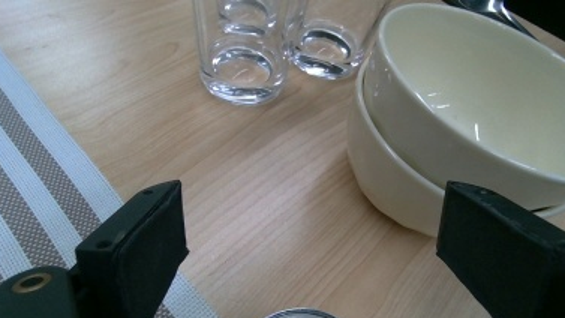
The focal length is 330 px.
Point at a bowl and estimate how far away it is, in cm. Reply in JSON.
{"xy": [408, 198], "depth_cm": 15.1}
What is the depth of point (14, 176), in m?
0.173
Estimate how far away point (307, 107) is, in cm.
24.2
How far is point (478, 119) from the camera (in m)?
0.201
